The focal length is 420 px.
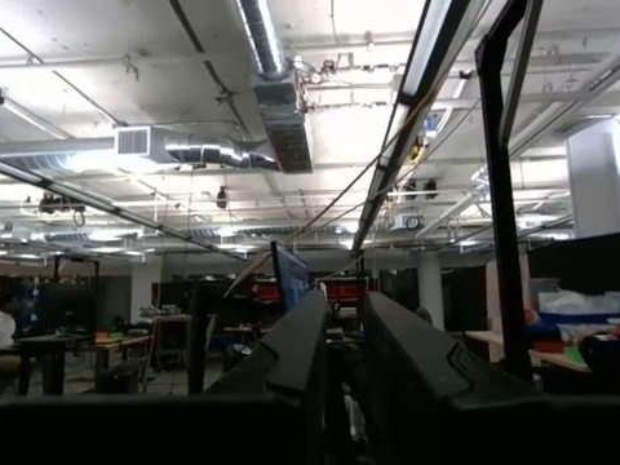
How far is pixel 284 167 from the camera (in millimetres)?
3944

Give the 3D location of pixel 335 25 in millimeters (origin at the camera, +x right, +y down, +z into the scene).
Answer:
(162, -1346, 2718)

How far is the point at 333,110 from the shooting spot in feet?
11.822

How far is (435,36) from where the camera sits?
1.666 m

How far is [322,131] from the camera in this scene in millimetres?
3922

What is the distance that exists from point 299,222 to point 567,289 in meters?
3.481

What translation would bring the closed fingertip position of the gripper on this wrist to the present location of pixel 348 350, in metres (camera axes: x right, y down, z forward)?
(0.067, 0.220, 0.738)

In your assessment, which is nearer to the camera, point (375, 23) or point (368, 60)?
point (375, 23)

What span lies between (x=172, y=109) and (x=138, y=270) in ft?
8.737

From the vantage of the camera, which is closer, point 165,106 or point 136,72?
point 136,72

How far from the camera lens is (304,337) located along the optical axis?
0.077 meters

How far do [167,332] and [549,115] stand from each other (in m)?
4.749

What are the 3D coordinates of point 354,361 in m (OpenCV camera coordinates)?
(0.087, 0.251, 0.816)

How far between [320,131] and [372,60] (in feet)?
3.287

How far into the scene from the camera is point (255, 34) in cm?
231.0

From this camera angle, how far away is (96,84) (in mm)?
3325

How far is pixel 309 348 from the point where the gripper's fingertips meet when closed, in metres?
0.038

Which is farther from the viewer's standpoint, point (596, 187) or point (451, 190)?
point (451, 190)

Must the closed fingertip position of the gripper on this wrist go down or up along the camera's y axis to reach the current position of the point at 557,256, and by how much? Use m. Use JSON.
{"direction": "down", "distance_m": 0.172}

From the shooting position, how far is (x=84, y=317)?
4.307m

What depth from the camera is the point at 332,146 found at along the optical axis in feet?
13.943

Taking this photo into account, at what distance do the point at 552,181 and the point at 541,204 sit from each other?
0.452 m

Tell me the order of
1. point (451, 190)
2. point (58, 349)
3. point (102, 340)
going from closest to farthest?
point (58, 349), point (102, 340), point (451, 190)

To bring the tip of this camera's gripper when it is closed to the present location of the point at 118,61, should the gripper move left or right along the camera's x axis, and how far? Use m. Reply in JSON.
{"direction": "left", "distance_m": 1.414}

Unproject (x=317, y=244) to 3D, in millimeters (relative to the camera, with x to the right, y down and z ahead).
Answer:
(91, 164, 5586)

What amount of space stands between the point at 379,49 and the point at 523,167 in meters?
2.783

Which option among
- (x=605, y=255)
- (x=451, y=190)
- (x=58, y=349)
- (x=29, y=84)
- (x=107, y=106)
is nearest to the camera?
(x=605, y=255)
